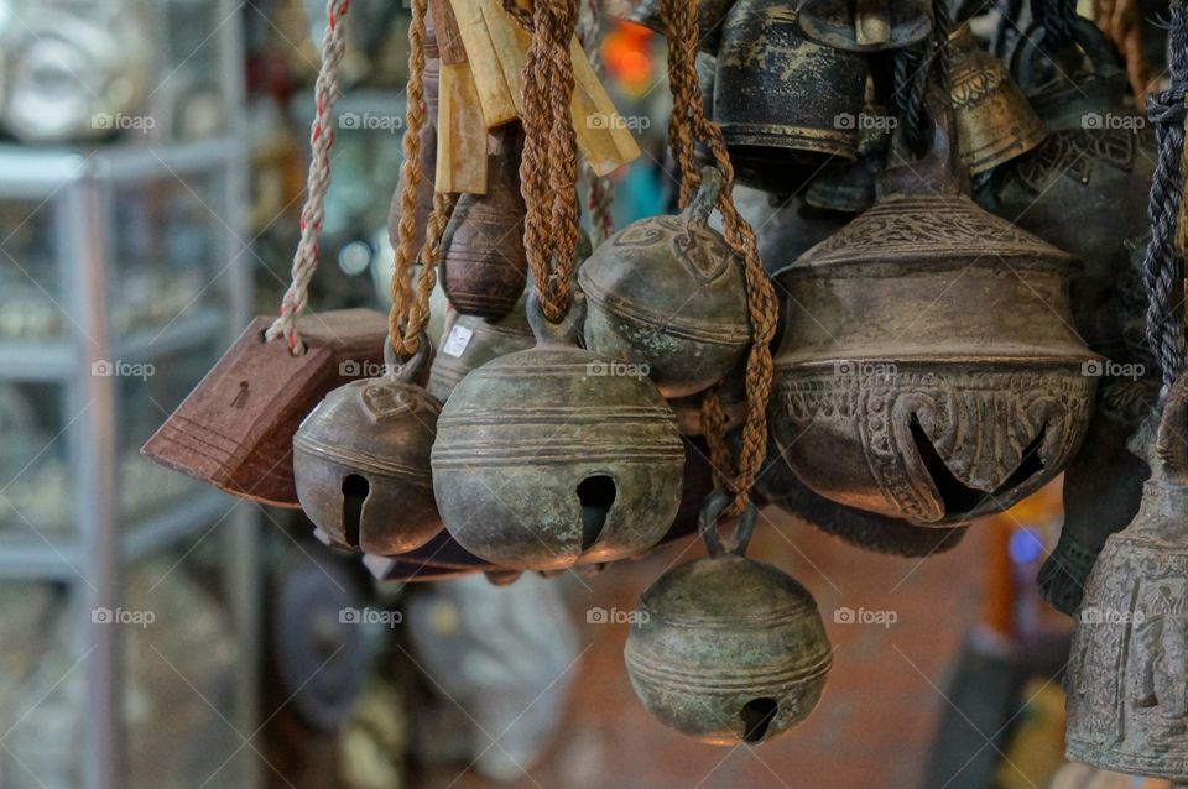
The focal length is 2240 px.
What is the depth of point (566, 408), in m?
0.685
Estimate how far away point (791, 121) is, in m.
0.765
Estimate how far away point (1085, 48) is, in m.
0.822
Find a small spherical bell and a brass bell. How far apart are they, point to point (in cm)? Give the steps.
Small spherical bell: at (557, 455), depth ≈ 68.0 cm
Brass bell: at (928, 355), depth ≈ 72.6 cm
Offset in the image plane ≈ 12.3 cm
Depth offset = 72.6 - 68.0 = 4.6 cm
Straight-line distance = √(offset in the image plane² + depth offset²) = √(12.3² + 4.6²) = 13.1 cm
